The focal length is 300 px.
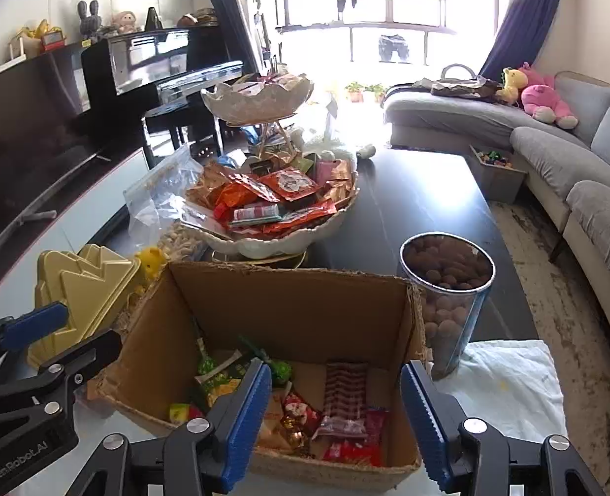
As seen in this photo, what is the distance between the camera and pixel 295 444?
250 mm

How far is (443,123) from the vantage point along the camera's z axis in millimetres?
1498

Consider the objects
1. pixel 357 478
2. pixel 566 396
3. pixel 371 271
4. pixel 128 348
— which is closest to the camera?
pixel 357 478

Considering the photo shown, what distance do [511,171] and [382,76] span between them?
2831mm

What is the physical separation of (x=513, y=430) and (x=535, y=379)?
0.247 feet

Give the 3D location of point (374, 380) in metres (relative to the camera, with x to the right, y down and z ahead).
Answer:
(0.075, 0.145, 0.304)

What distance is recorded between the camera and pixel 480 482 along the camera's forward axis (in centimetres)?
4.4

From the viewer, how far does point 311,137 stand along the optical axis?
0.783m

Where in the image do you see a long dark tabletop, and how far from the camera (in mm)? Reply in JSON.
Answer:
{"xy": [410, 192], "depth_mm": 659}

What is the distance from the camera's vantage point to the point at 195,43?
6.281ft

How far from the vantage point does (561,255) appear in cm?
99.9

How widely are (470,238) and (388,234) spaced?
0.535ft

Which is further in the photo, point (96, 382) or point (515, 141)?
point (515, 141)

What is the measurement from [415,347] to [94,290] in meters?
0.361

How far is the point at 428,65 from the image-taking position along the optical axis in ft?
10.314

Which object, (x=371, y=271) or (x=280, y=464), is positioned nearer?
(x=280, y=464)

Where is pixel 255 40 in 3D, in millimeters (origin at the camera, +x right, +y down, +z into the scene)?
(-466, -1786, 2138)

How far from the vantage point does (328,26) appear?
315.7 centimetres
